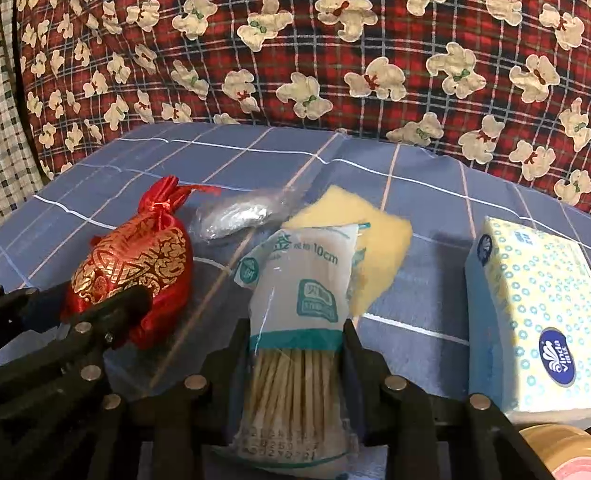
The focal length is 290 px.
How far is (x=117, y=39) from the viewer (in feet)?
1.141

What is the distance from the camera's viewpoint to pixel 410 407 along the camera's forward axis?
0.205ft

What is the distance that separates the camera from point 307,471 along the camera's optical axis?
2.88 inches

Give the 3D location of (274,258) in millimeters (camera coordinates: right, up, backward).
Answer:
(-8, -7, -112)

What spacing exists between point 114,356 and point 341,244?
14.0 centimetres

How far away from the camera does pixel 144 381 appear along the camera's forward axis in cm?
12.4

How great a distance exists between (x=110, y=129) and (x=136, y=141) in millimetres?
218

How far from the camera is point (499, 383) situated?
8.9 cm

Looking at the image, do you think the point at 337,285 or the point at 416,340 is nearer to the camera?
the point at 337,285

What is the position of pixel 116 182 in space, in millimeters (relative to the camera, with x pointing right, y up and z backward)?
(-210, 70, -288)

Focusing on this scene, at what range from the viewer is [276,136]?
36.6 centimetres

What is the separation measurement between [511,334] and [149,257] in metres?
0.172

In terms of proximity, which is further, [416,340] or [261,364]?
[416,340]

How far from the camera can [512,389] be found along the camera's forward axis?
0.256 feet

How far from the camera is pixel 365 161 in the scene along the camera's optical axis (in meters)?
0.314

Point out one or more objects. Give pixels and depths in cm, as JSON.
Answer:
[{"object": "swab pack", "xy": [303, 305], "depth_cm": 9.9}, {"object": "yellow sponge", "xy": [383, 234], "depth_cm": 16.0}]

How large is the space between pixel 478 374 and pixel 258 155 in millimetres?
300

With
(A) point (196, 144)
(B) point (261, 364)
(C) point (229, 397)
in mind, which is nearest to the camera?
(C) point (229, 397)
